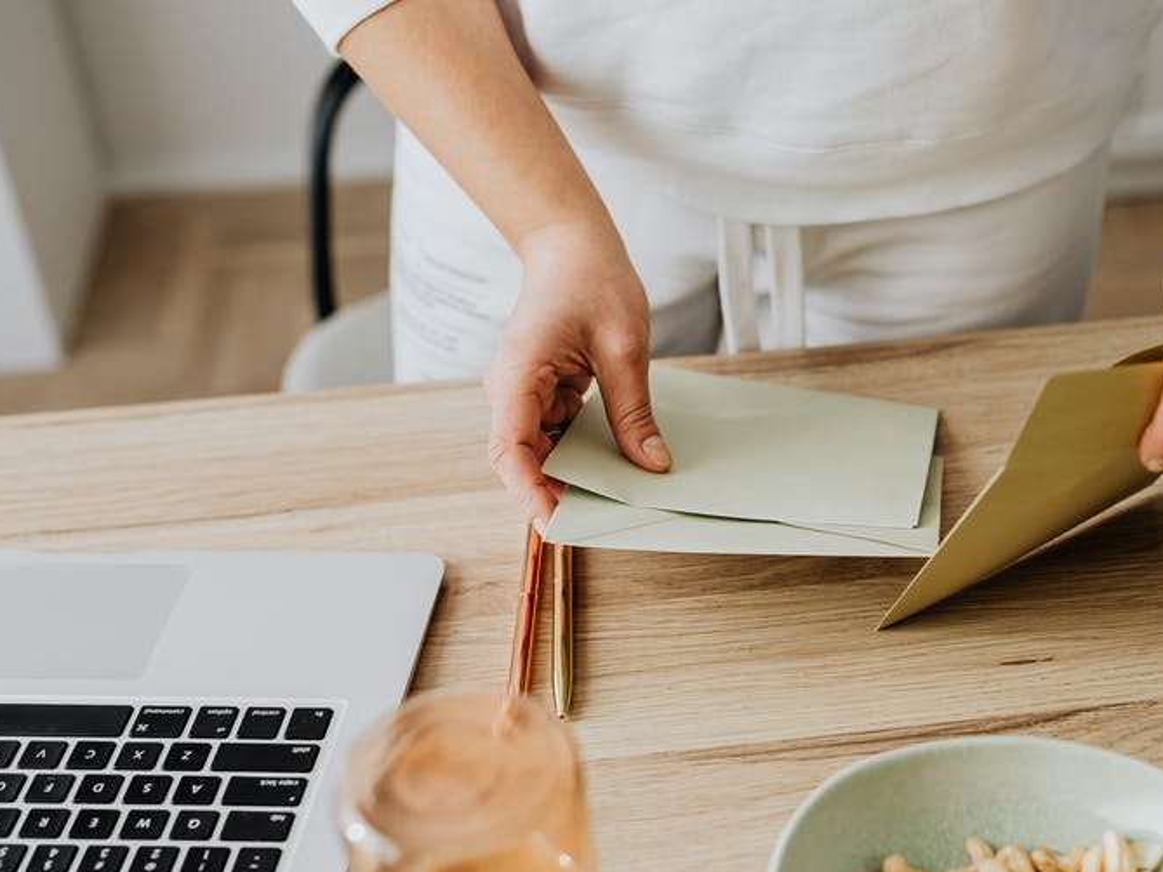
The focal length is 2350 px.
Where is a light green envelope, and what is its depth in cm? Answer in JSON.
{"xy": [737, 532], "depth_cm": 93.9}
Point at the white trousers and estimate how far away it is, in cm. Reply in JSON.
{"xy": [746, 268], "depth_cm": 113.1}
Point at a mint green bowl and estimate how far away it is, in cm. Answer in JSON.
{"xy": [1023, 817], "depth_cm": 83.9}
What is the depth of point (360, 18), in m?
1.02
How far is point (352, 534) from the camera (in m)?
1.00
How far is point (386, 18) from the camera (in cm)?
102.5
